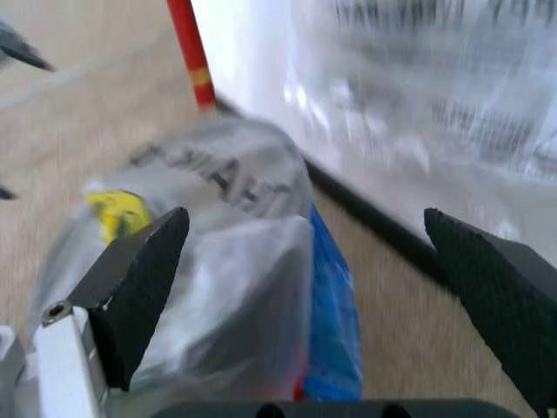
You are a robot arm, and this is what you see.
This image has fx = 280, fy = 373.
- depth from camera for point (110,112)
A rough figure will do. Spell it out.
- one thousand two hundred eighteen millimetres
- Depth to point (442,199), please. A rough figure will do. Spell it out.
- two hundred eighty-nine millimetres
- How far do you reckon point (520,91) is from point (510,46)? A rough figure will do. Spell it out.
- twenty-five millimetres
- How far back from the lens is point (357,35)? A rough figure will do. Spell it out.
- three hundred one millimetres
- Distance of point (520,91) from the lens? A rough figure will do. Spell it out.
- two hundred one millimetres
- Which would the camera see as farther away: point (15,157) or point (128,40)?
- point (128,40)
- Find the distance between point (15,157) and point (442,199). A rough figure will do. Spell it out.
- one thousand four hundred ninety-two millimetres
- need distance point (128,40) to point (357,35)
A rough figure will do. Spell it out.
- one thousand nine hundred fifty-three millimetres
